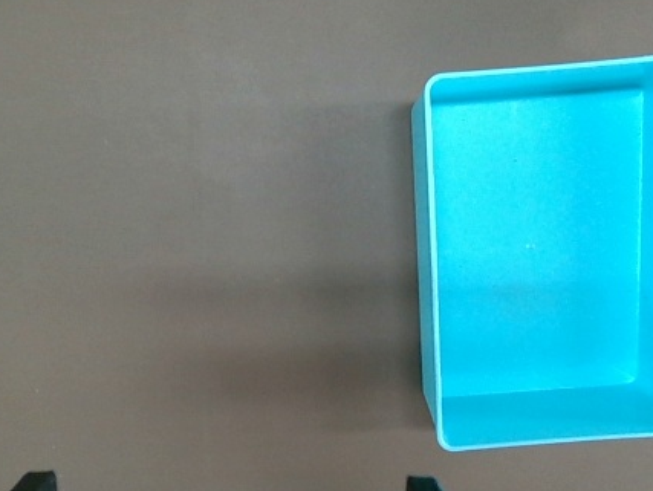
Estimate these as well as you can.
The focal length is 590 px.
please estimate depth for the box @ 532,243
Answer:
Approx. 61.6 centimeters
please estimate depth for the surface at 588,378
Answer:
Approx. 63.1 centimeters
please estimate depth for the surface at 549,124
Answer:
Approx. 60.6 centimeters
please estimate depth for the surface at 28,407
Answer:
Approx. 58.7 centimeters
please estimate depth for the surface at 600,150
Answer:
Approx. 61.2 centimeters
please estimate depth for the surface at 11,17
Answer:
Approx. 54.9 centimeters
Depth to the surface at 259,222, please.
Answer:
Approx. 58.9 centimeters
